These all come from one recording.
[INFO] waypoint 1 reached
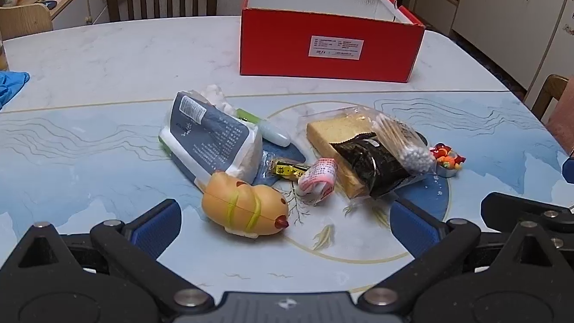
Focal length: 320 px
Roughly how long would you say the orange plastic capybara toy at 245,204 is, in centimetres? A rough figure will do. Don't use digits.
Eight centimetres.
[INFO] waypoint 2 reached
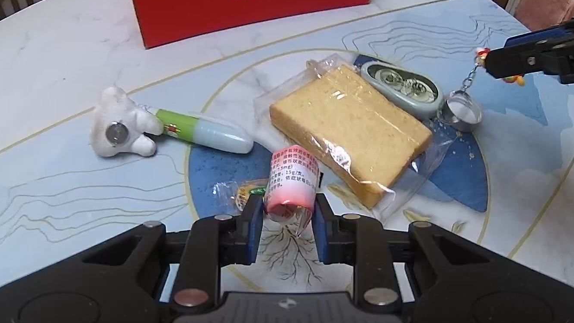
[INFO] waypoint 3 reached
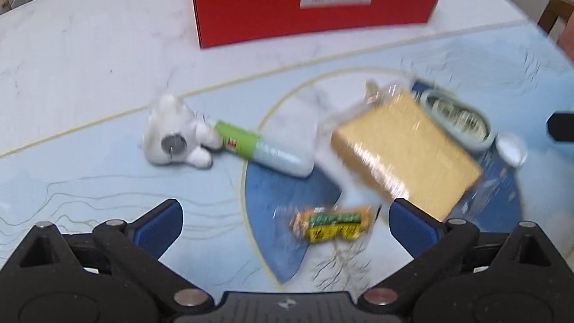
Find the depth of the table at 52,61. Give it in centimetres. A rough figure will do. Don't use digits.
Thirty-one centimetres.
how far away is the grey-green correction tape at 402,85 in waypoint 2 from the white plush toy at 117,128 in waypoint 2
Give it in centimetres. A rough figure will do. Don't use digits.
Twenty-four centimetres.
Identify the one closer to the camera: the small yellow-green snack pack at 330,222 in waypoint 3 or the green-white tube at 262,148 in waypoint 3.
The small yellow-green snack pack.
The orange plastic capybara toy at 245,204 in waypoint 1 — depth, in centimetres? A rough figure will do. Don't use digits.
Twenty-six centimetres.
